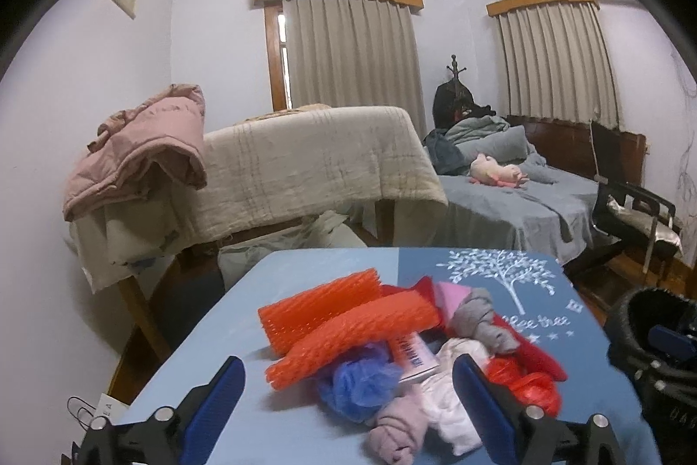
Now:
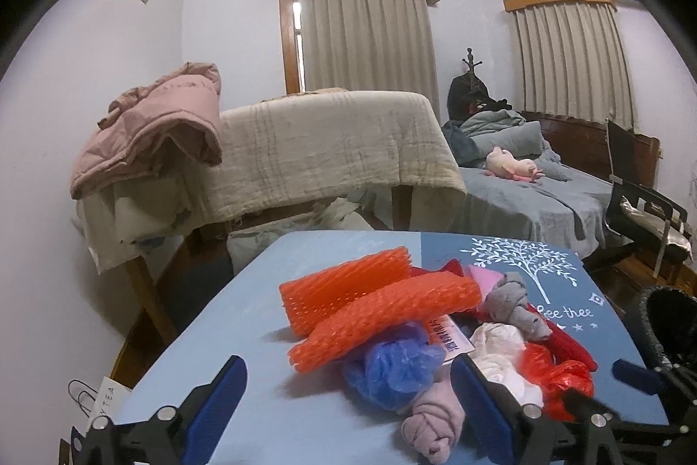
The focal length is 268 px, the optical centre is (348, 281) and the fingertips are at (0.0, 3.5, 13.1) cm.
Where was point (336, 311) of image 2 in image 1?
[311, 331]
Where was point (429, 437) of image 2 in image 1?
[391, 447]
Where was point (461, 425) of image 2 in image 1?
[422, 435]
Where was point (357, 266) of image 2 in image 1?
[329, 289]
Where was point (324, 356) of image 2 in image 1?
[296, 374]
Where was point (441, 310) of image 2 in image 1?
[397, 332]
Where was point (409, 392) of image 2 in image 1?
[372, 406]
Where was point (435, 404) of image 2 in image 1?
[394, 417]
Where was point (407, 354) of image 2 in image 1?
[366, 373]
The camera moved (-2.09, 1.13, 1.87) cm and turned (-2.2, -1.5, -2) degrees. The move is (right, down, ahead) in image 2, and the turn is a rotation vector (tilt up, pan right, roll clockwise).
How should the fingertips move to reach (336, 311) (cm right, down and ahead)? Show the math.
In image 1: (311, 331)
Lens distortion: too large to triangulate
Depth ~ 21.9 cm
Right of the camera = (x - centre x) * depth / focal length = (336 - 348) * 21.9 / 268 = -1.0 cm
Down from the camera = (y - centre y) * depth / focal length = (311 - 281) * 21.9 / 268 = 2.5 cm
Offset = (right, down, depth) - fingertips = (-1.0, 2.5, 21.9) - (0.0, 3.5, 13.1) = (-1.0, -1.0, 8.8) cm
Between the fingers? no
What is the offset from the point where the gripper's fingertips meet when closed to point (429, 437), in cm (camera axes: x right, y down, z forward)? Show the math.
In image 1: (391, 447)
Lens distortion: too large to triangulate
Depth ~ 14.2 cm
Right of the camera ~ 5.1 cm
Down from the camera ~ 9.8 cm
Offset = (right, down, depth) - fingertips = (5.1, 9.8, 14.2) - (0.0, 3.5, 13.1) = (5.1, 6.3, 1.1) cm
Between the fingers? no
